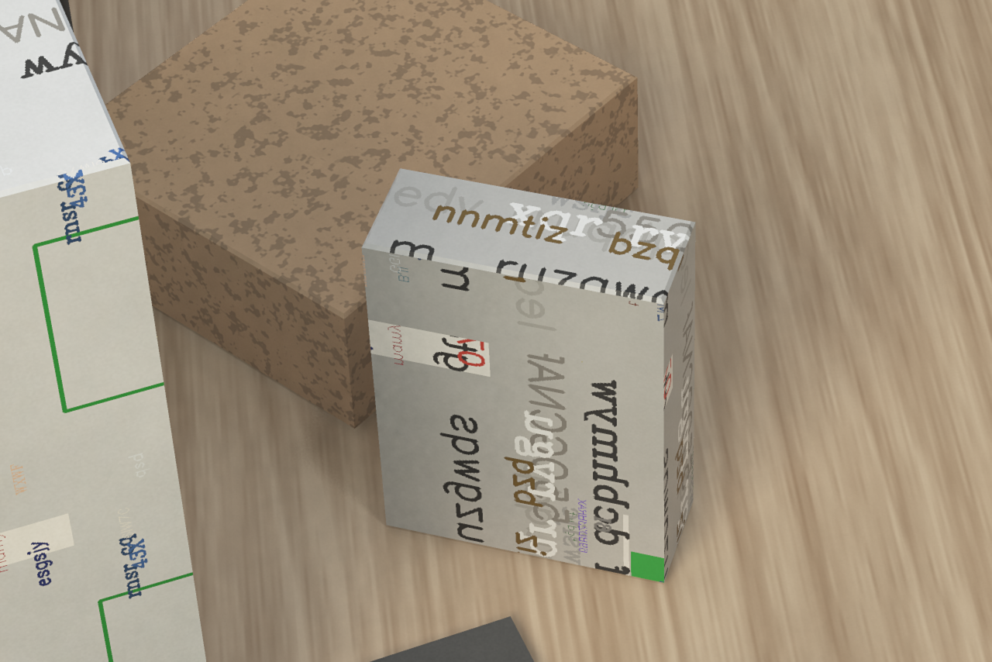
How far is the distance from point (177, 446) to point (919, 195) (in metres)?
0.206

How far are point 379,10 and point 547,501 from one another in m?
0.164

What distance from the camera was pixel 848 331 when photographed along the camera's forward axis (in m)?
0.836

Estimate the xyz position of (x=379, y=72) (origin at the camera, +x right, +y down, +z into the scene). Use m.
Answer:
(-0.030, -0.066, 0.853)

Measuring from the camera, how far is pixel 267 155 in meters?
0.832

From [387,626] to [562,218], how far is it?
10.9 centimetres

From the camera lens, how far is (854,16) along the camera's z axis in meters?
0.923

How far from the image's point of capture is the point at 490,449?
30.10 inches

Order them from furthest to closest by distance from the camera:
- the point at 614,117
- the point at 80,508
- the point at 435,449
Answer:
the point at 614,117 > the point at 435,449 > the point at 80,508

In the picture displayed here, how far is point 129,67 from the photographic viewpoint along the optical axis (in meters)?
0.919

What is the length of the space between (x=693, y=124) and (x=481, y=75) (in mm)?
72

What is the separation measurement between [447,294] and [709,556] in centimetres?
10.1

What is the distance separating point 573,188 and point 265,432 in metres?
0.102

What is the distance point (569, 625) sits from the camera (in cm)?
77.2

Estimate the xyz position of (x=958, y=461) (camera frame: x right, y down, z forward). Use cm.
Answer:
(11.1, 3.1, 80.4)

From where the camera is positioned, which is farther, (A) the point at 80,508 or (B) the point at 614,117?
(B) the point at 614,117

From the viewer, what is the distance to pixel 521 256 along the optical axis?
2.381ft

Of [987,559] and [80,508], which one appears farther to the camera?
[987,559]

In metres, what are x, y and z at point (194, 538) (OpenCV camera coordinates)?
(-0.072, 0.049, 0.795)

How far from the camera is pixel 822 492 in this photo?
2.619 feet

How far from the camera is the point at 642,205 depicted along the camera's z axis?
87.2 centimetres

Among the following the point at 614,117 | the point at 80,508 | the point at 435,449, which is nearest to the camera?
the point at 80,508
